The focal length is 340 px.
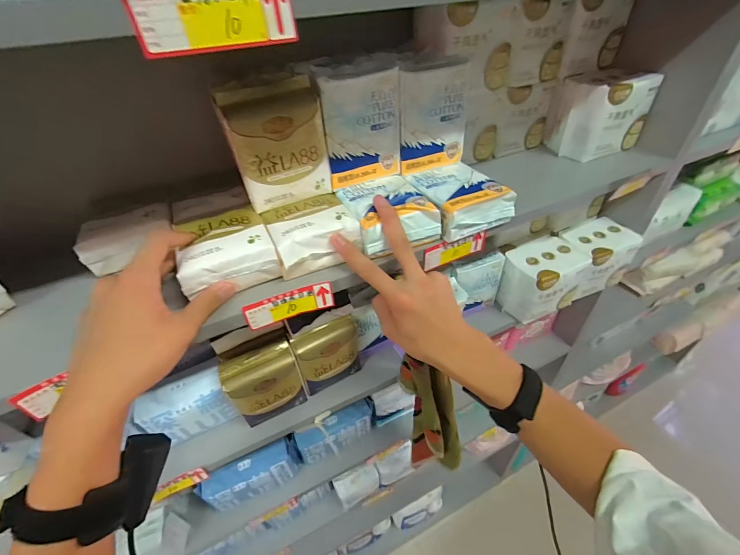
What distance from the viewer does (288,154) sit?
342 mm

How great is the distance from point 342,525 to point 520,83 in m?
1.441

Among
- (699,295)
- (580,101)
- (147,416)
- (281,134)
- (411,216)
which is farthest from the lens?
(699,295)

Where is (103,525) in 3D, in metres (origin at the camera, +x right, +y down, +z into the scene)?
(-0.195, 0.182, 0.246)

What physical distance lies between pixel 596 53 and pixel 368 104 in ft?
1.377

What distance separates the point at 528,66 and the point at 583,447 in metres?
0.509

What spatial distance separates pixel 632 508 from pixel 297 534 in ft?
2.495

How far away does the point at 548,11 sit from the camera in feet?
1.485

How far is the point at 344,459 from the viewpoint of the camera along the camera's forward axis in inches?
26.98

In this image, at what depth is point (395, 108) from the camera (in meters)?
0.383

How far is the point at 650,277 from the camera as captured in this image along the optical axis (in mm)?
920

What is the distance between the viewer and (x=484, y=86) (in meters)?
0.469

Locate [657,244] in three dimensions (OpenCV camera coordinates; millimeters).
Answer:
(649, -74, 757)

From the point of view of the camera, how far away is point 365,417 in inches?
25.43

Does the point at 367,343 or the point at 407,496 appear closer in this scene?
the point at 367,343

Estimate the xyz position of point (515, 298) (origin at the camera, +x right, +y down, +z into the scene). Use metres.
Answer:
(0.252, 0.036, 0.581)

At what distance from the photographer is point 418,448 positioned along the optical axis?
2.092 feet

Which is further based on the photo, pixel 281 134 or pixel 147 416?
pixel 147 416

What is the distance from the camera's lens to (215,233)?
0.338 metres

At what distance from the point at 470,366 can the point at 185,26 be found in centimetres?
36.7

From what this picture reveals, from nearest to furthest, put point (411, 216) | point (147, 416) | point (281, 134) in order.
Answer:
point (281, 134), point (411, 216), point (147, 416)

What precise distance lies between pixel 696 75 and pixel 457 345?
53.0cm

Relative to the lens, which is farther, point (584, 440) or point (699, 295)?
point (699, 295)
